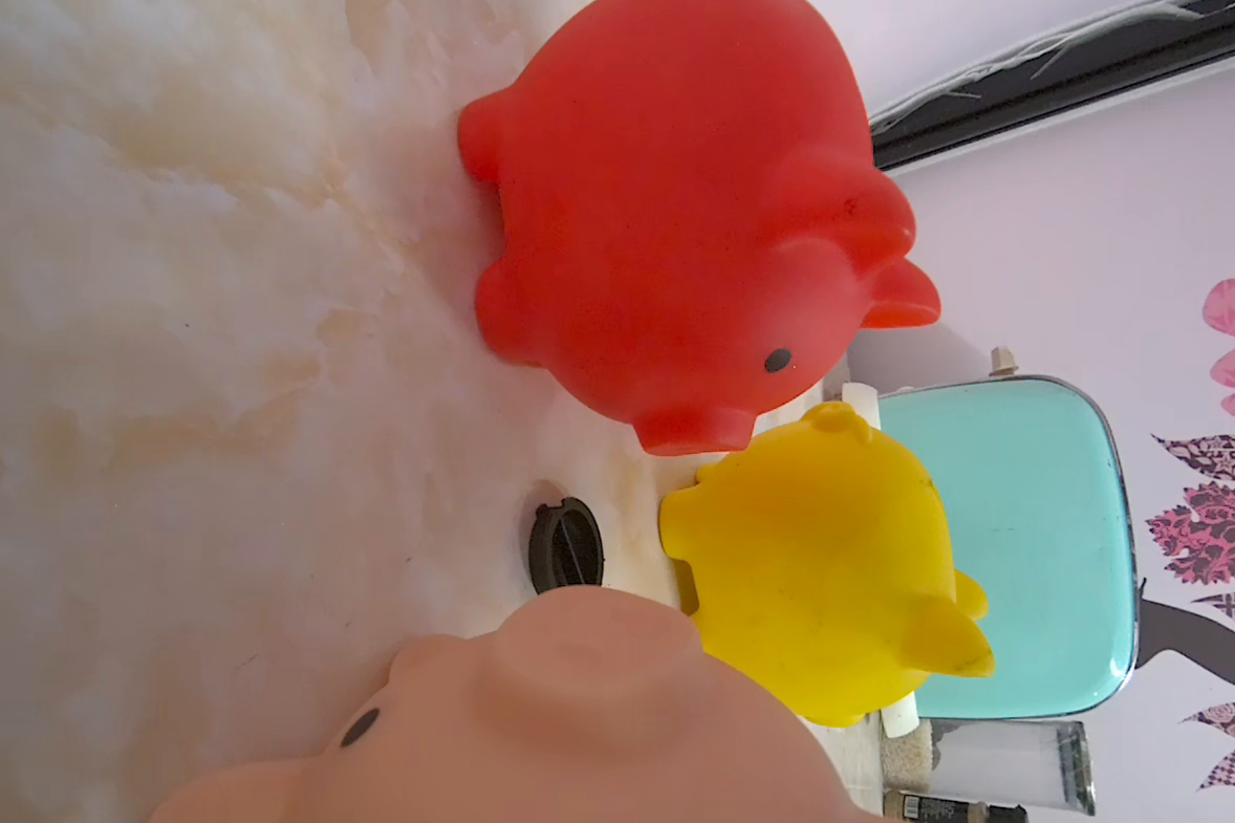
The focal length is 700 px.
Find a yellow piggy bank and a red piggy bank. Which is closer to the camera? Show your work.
Yellow piggy bank: at (841, 609), depth ≈ 25.8 cm
Red piggy bank: at (708, 224), depth ≈ 16.1 cm
Depths: 16.1 < 25.8
Closer to the camera: red piggy bank
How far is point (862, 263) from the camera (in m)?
0.164
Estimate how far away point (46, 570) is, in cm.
10.7
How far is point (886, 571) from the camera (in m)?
0.256
